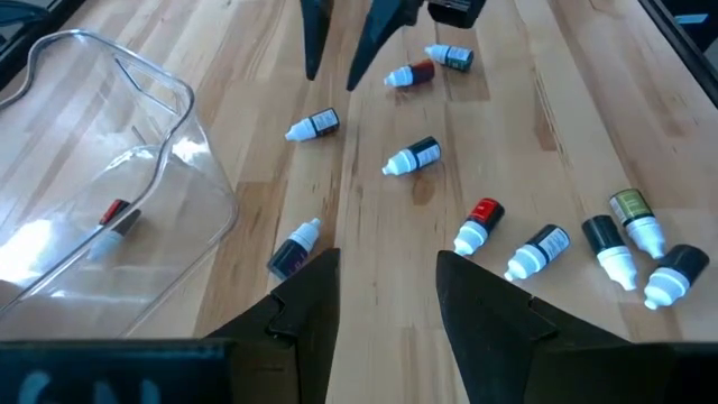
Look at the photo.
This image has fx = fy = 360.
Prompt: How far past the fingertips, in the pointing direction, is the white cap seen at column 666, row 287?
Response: 8.8 cm or so.

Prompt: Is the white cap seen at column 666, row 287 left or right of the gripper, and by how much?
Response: Something like 17.1 cm right.

